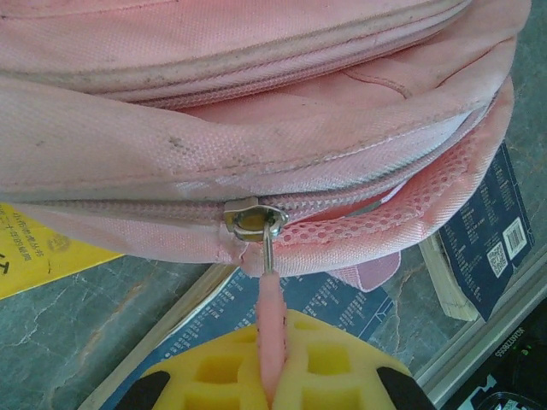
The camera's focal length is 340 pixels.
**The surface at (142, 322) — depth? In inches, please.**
8 inches

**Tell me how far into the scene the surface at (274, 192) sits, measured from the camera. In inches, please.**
3 inches

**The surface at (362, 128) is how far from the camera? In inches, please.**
3 inches

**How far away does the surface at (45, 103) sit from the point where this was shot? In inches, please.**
3 inches

